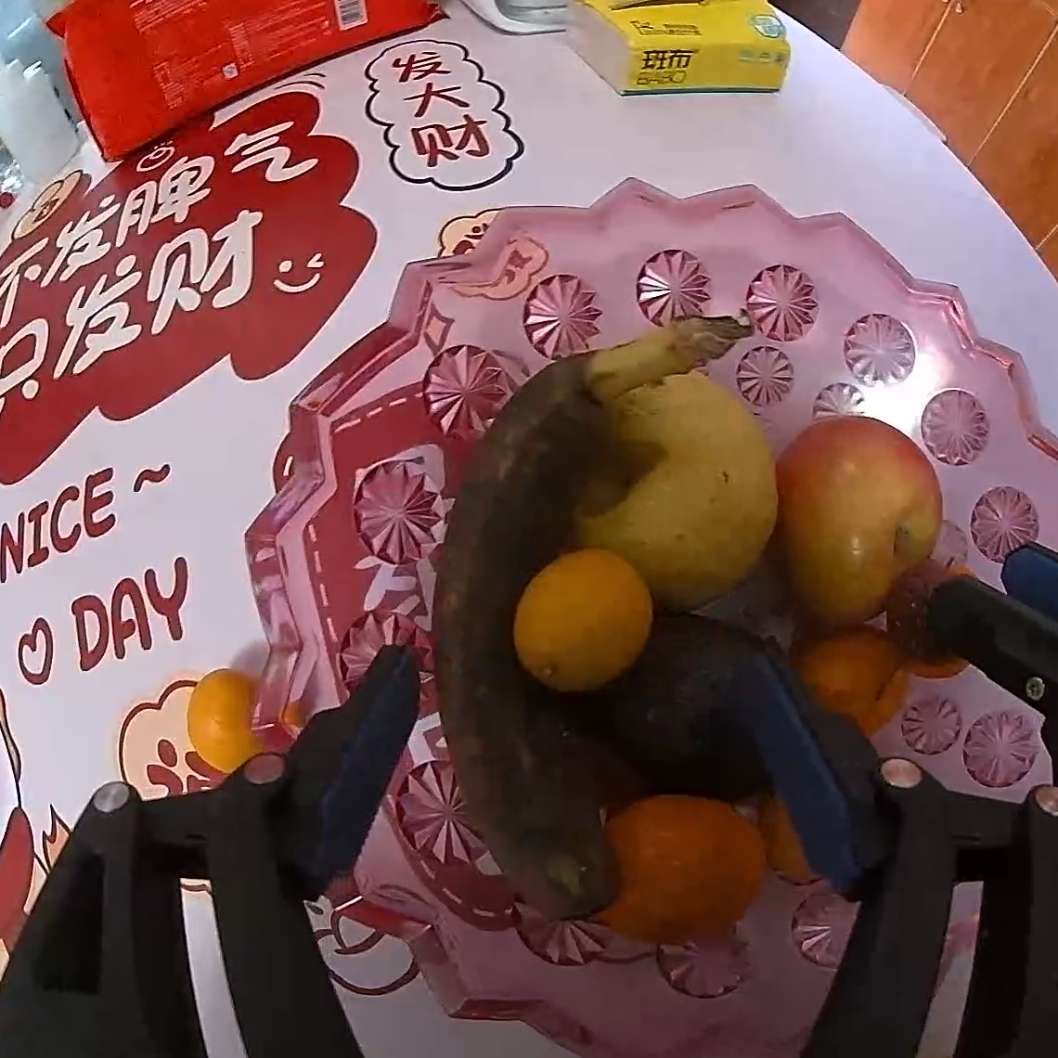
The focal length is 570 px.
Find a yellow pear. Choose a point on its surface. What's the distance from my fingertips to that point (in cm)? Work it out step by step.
Where the fingertips would meet: pixel (574, 659), depth: about 13.1 cm
Yellow pear: pixel (691, 485), depth: about 13.9 cm
Forward = object depth - fingertip depth = 13.9 - 13.1 = 0.8 cm
Right of the fingertips: about 2.9 cm
Down from the fingertips: about -4.1 cm
Distance = sqrt(forward^2 + right^2 + down^2) = sqrt(0.8^2 + 2.9^2 + (-4.1)^2) = 5.1 cm
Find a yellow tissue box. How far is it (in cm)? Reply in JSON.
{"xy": [691, 49], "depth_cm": 27.3}
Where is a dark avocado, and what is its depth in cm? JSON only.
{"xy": [691, 717], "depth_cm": 13.4}
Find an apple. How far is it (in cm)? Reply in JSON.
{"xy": [858, 522], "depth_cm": 14.8}
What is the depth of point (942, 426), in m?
0.189
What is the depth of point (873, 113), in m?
0.340
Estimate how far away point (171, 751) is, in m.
0.163
